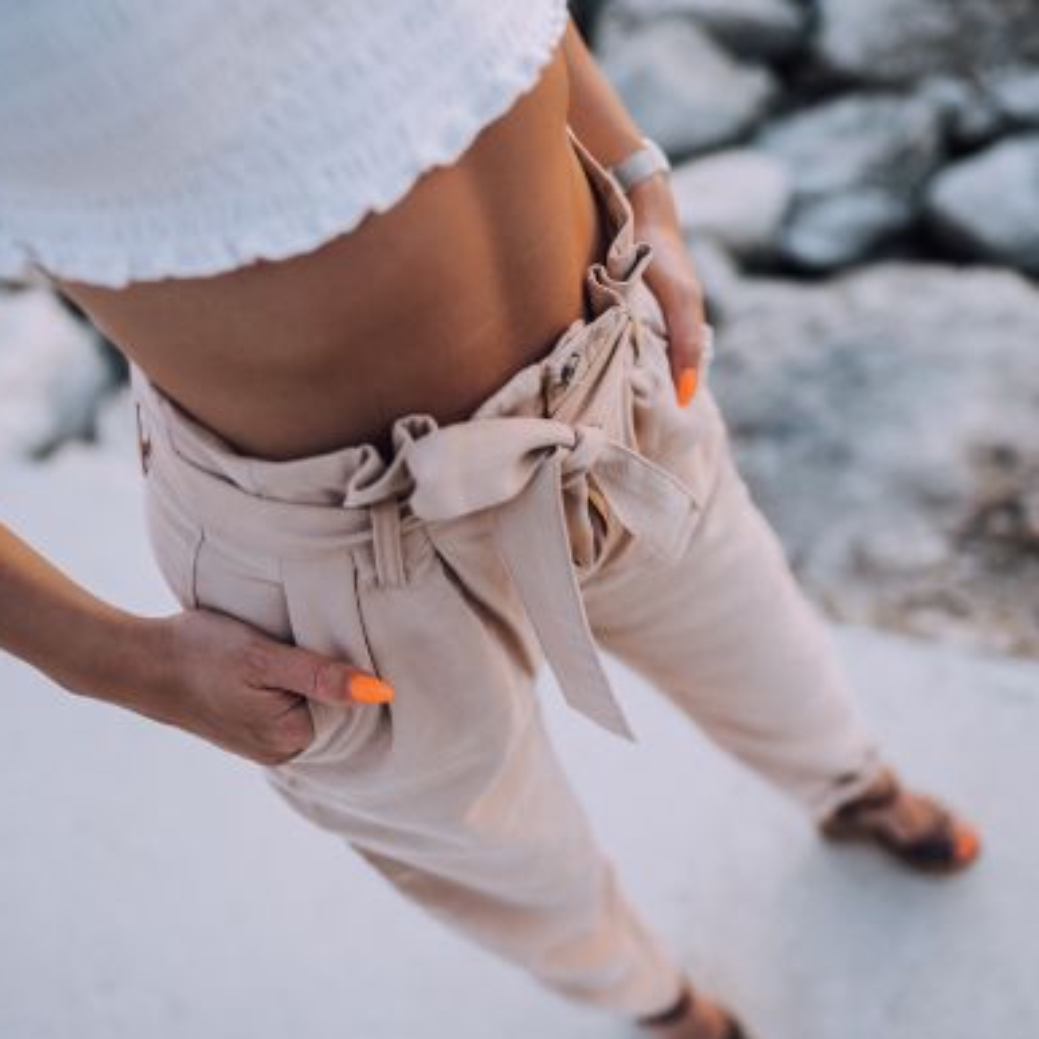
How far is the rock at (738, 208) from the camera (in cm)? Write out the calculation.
Edges: (671, 186), (791, 186)
Real size ≈ 29.9 cm
Size in the image = 791 - 671 = 120 px
Focal length ≈ 950 px
Distance from the camera = focal length * real size / size in the image = 950 * 29.9 / 120 = 236.7 cm
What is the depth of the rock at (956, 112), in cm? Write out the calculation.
Edges: (934, 75), (984, 144)
Real size ≈ 22.7 cm
Size in the image = sqrt((984 - 934)^2 + (144 - 75)^2) = 85 px
Distance from the camera = focal length * real size / size in the image = 950 * 22.7 / 85 = 253.7 cm
